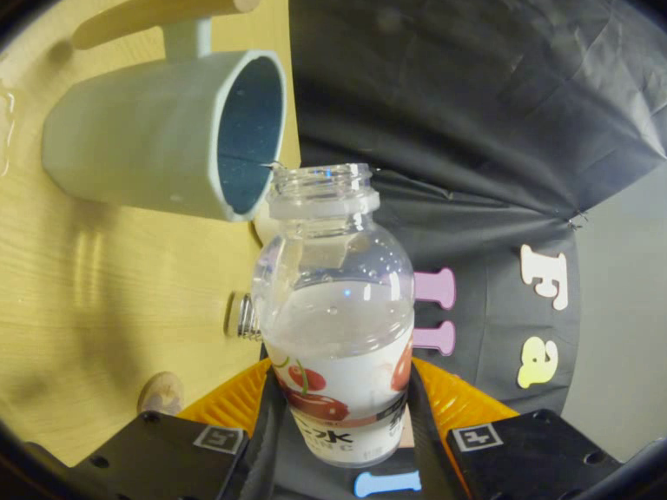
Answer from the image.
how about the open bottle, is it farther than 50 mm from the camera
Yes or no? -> yes
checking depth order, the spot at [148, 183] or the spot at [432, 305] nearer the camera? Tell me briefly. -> It's the spot at [148, 183].
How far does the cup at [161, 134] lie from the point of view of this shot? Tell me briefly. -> 82 mm.
